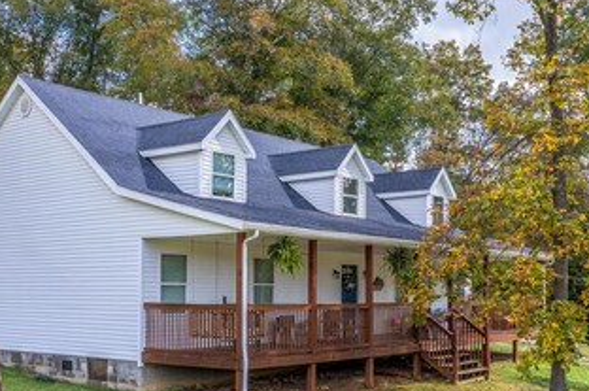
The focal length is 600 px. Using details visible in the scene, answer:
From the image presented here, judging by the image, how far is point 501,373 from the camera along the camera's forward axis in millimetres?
15424

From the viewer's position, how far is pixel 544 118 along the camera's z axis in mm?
10393

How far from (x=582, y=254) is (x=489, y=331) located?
5.98m

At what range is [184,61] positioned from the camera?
28780 mm

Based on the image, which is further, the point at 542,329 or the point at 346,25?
the point at 346,25

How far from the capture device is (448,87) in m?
27.3

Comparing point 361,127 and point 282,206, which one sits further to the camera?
point 361,127

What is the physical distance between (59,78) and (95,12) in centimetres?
420

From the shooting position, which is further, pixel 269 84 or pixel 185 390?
pixel 269 84

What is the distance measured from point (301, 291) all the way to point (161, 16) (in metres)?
19.3

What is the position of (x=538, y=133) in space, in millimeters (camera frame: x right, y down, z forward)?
(4093, -1042, 9786)

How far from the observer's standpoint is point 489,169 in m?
10.9

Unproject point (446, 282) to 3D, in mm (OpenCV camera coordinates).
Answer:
(3333, 1897, 12701)

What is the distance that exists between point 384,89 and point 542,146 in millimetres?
22558

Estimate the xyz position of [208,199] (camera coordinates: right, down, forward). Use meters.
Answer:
(-1.79, 0.13, 13.45)

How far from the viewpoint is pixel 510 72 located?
37.9 feet

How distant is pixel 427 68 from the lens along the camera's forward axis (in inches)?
1192

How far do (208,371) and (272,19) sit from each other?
20.4 metres

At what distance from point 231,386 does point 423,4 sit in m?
25.1

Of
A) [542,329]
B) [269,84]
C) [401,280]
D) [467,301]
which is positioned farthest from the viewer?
[269,84]

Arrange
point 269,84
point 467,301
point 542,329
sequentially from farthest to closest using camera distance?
1. point 269,84
2. point 467,301
3. point 542,329

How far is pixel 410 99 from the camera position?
3164 centimetres

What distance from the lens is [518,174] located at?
31.5 ft
